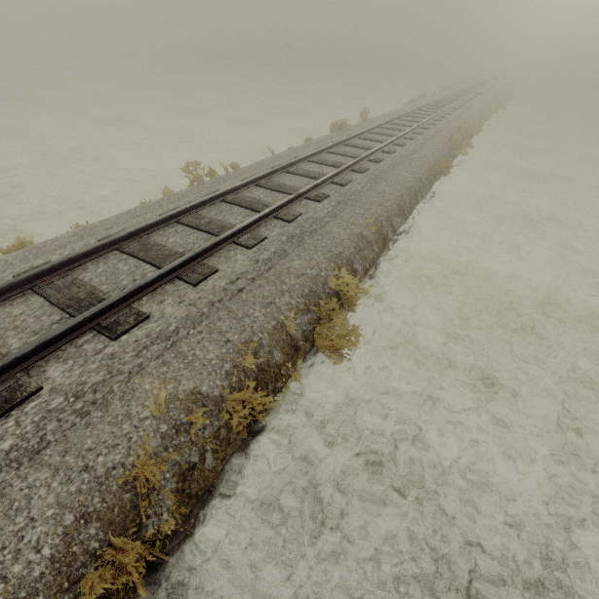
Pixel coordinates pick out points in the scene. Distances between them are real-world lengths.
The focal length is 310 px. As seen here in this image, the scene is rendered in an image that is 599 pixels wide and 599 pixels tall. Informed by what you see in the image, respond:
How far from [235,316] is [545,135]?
92.4 feet

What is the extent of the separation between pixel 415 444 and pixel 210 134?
64.0 ft

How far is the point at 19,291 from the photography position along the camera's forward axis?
15.4 feet

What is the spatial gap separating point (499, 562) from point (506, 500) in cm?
70

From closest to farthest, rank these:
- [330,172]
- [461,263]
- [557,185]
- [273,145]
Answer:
[461,263] < [330,172] < [557,185] < [273,145]

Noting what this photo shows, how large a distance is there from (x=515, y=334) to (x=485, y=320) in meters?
0.58

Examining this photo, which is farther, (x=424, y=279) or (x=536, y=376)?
(x=424, y=279)

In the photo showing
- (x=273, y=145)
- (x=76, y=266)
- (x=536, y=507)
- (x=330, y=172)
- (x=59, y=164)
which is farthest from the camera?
(x=273, y=145)

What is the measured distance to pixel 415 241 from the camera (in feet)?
29.1

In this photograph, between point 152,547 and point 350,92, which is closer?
point 152,547

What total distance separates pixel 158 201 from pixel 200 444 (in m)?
6.48

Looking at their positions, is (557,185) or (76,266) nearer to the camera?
(76,266)

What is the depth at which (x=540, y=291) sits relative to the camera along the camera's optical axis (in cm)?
738

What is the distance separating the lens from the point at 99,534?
278 cm

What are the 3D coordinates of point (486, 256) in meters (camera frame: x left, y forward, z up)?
(-5.20, 8.62, 1.21)

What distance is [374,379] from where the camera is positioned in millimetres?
5070

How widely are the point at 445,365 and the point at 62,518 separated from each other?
17.6 feet

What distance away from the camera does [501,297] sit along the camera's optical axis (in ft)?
23.3

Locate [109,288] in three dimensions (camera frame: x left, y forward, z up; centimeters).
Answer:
(297, 493, 18)

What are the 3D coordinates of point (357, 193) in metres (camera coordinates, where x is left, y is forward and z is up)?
(-1.63, 8.72, 2.96)

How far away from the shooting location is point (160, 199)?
8.01 meters

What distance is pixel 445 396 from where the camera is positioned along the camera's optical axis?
4.87 meters

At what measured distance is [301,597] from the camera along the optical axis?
2.96 meters
